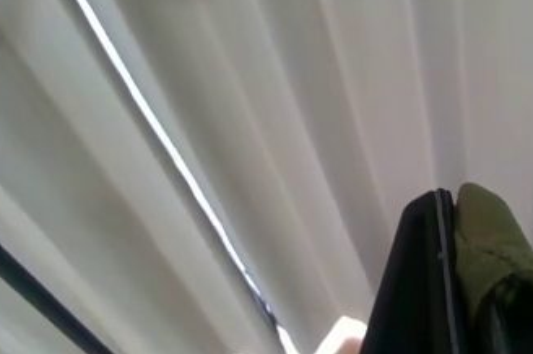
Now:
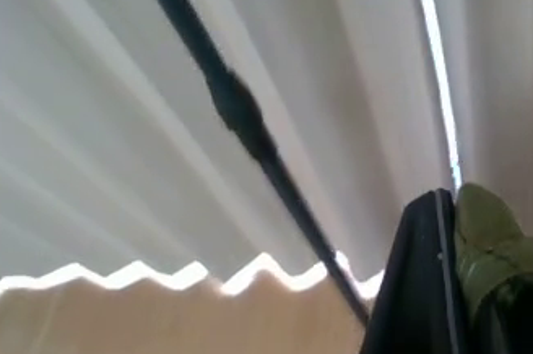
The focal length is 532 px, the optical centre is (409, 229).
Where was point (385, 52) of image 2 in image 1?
[125, 162]
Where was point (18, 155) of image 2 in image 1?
out of view
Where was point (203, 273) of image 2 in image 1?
out of view
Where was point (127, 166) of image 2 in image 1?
out of view
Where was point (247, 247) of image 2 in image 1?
out of view
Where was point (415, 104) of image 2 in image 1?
[171, 204]
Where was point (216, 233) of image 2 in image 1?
out of view
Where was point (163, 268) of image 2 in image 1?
out of view
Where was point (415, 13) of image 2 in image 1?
[139, 125]
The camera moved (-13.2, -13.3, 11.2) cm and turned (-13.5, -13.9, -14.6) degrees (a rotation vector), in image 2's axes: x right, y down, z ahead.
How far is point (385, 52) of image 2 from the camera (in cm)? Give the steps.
Same point in image 1: (125, 162)
Lens distortion: small
With the camera's turn undone = (125, 162) rotated by (13.5, 13.9, 14.6) degrees = (300, -13)
Parallax in x = 300 - 385 = -85 px
Pixels from centre = 300 - 409 = -109 px
Depth = (focal length * move right - pixels from centre * move ahead) / parallax = (532 * (-13.2) - (-109) * 11.2) / (-85) = (-7022.4 - (-1220.8)) / (-85) = -5801.6 / (-85) = 68.3 cm
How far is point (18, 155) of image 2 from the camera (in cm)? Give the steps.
Same point in image 1: out of view, so can't triangulate
Depth: about 91.9 cm
